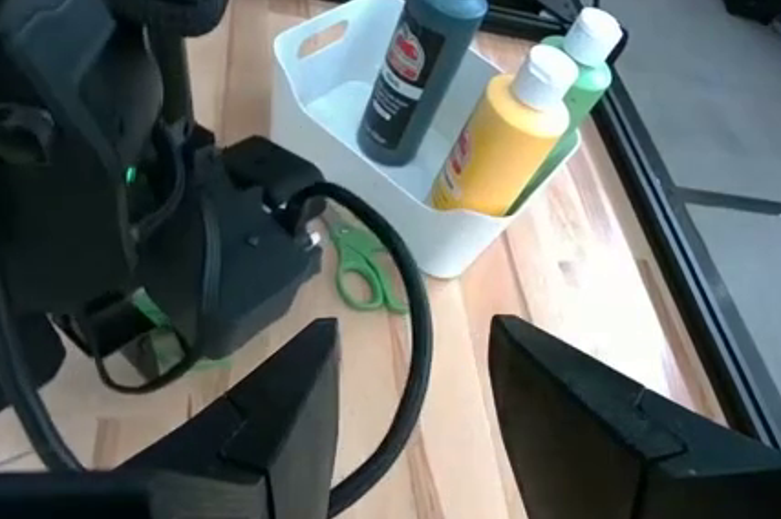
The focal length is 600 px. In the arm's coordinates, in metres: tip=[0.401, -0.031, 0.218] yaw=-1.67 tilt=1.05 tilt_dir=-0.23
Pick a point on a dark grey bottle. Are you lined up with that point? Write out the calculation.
Dark grey bottle: pixel (443, 11)
Where the gripper would land if it went straight down: below the image
Gap right in the image ~ 0.052 m
Gap up in the image ~ 0.282 m
Image right, in the arm's axes = (cos(yaw), sin(yaw)) = (cos(-1.67), sin(-1.67)) = (-0.099, -0.995)
Image up, in the arm's axes = (-sin(yaw), cos(yaw)) = (0.995, -0.099)
Move = gap right * image right + gap up * image up = 0.052 * (-0.099, -0.995) + 0.282 * (0.995, -0.099) = (0.275, -0.080) m
New position = tip + move = (0.401, -0.031) + (0.275, -0.080) = (0.676, -0.111) m
Distance to move = sqrt(0.275**2 + (-0.080)**2) = 0.286 m
Lined up (within 0.02 m)? 0.286 >= 0.02, so no
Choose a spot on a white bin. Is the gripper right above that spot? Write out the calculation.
White bin: pixel (322, 90)
Where the gripper would land if it went straight down: below the image
Gap right in the image ~ -0.004 m
Gap up in the image ~ 0.343 m
Image right, in the arm's axes = (cos(yaw), sin(yaw)) = (cos(-1.67), sin(-1.67)) = (-0.099, -0.995)
Image up, in the arm's axes = (-sin(yaw), cos(yaw)) = (0.995, -0.099)
Move = gap right * image right + gap up * image up = -0.004 * (-0.099, -0.995) + 0.343 * (0.995, -0.099) = (0.342, -0.030) m
New position = tip + move = (0.401, -0.031) + (0.342, -0.030) = (0.743, -0.061) m
Distance to move = sqrt(0.342**2 + (-0.030)**2) = 0.343 m
Lined up (within 0.02 m)? 0.343 >= 0.02, so no
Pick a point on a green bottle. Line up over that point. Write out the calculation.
Green bottle: pixel (589, 41)
Where the gripper would land if it went straight down: below the image
Gap right in the image ~ 0.133 m
Gap up in the image ~ 0.254 m
Image right, in the arm's axes = (cos(yaw), sin(yaw)) = (cos(-1.67), sin(-1.67)) = (-0.099, -0.995)
Image up, in the arm's axes = (-sin(yaw), cos(yaw)) = (0.995, -0.099)
Move = gap right * image right + gap up * image up = 0.133 * (-0.099, -0.995) + 0.254 * (0.995, -0.099) = (0.240, -0.157) m
New position = tip + move = (0.401, -0.031) + (0.240, -0.157) = (0.641, -0.188) m
Distance to move = sqrt(0.240**2 + (-0.157)**2) = 0.287 m
Lined up already (within 0.02 m)? 0.287 >= 0.02, so no
